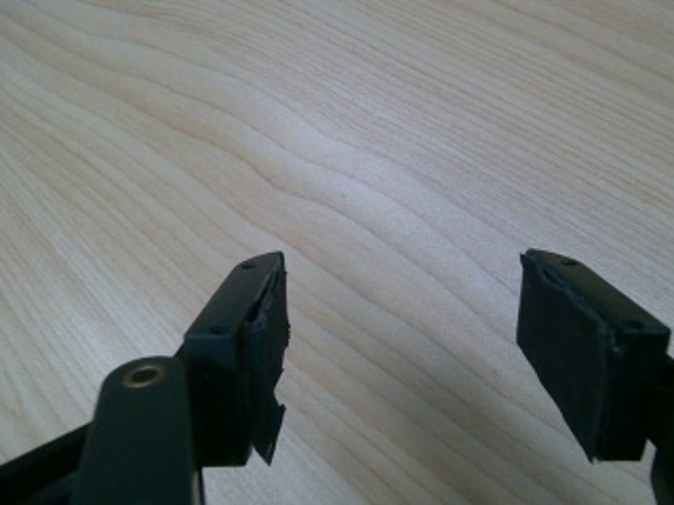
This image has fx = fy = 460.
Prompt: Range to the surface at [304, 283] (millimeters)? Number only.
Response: 149

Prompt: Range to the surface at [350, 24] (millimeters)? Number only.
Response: 191

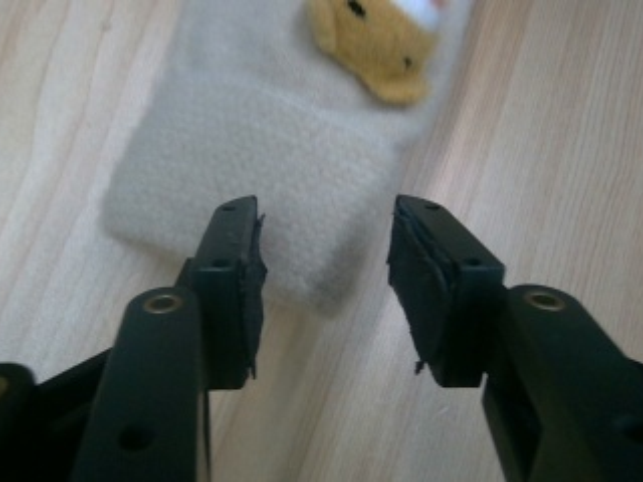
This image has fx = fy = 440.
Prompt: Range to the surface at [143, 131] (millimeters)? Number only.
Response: 146

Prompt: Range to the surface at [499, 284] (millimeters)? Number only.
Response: 77

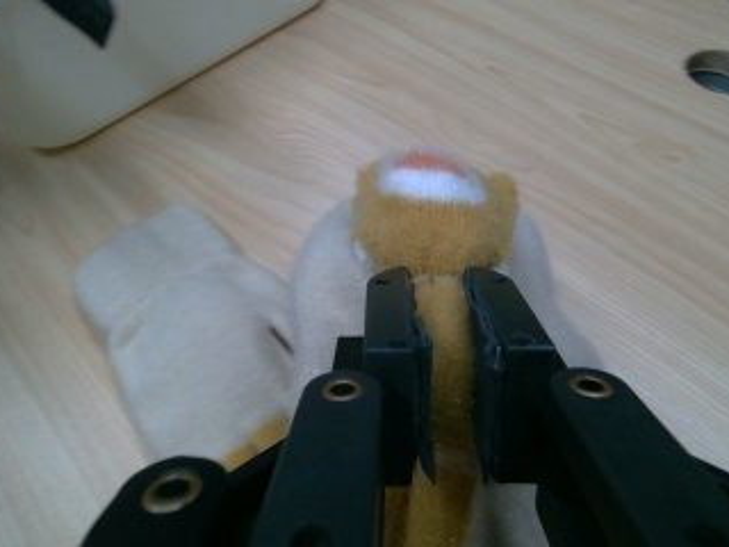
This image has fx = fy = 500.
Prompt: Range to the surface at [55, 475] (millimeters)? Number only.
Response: 218

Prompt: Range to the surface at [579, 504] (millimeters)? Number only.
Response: 62

